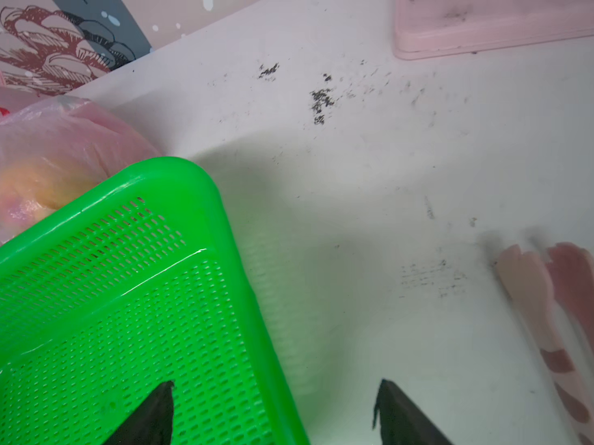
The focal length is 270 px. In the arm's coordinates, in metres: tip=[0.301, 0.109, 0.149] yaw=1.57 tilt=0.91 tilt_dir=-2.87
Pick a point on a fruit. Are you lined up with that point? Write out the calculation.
Fruit: at (28, 185)
Spot straight below the gripper: (331, 375)
Error right in the image ≈ -0.217 m
Error up in the image ≈ 0.134 m
Image right, in the arm's axes = (cos(yaw), sin(yaw)) = (cos(1.57), sin(1.57)) = (0.001, 1.000)
Image up, in the arm's axes = (-sin(yaw), cos(yaw)) = (-1.000, 0.001)
Move = error right × image right + error up × image up = -0.217 × (0.001, 1.000) + 0.134 × (-1.000, 0.001) = (-0.134, -0.217) m
Target = tip + move = (0.301, 0.109) + (-0.134, -0.217) = (0.167, -0.108) m
Distance to move = √((-0.134)² + (-0.217)²) = 0.255 m
Lined up (within 0.02 m)? 0.255 ≥ 0.02, so no
